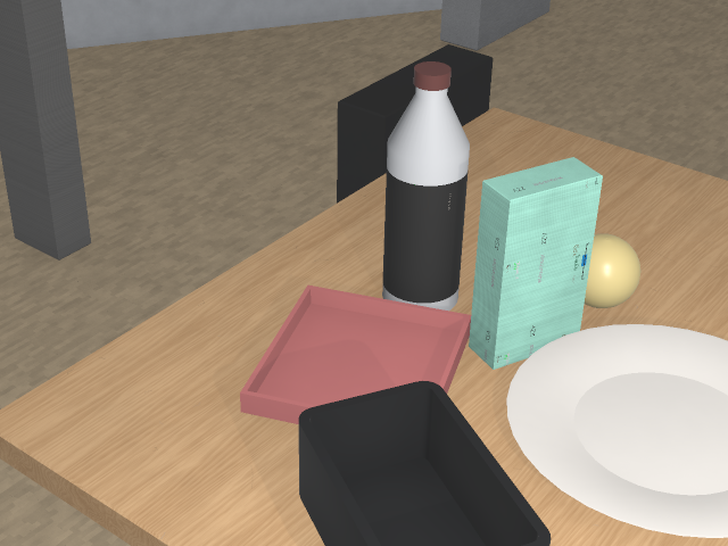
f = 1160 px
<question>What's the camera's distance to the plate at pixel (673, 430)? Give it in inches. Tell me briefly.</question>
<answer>Somewhere near 35.6 inches.</answer>
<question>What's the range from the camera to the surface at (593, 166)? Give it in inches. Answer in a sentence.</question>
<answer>That's 50.5 inches.</answer>
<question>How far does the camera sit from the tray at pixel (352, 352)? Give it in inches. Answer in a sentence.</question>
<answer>The tray at pixel (352, 352) sits about 38.7 inches away.</answer>
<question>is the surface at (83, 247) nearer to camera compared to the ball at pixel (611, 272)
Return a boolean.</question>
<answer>False</answer>
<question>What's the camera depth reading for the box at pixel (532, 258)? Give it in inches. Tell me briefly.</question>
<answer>Approximately 36.5 inches.</answer>
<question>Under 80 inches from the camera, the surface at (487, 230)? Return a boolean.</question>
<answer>True</answer>
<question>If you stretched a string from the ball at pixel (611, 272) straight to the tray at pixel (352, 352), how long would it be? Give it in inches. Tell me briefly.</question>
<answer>roughly 9.3 inches</answer>
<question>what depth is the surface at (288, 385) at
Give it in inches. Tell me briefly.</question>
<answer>About 37.1 inches from the camera.</answer>
